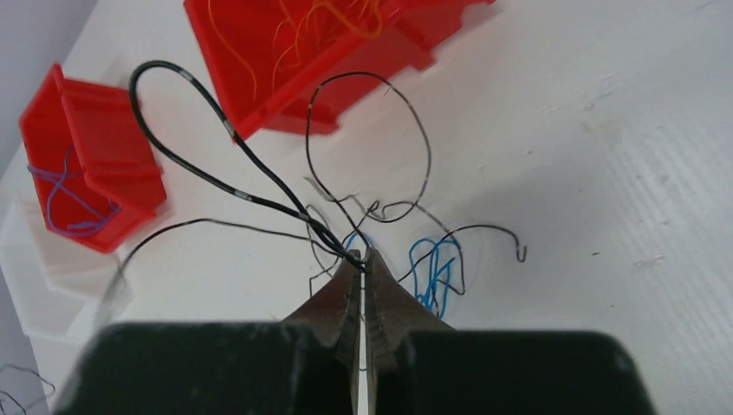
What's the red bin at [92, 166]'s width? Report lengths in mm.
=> 132 mm
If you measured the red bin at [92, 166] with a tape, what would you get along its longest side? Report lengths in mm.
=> 185 mm
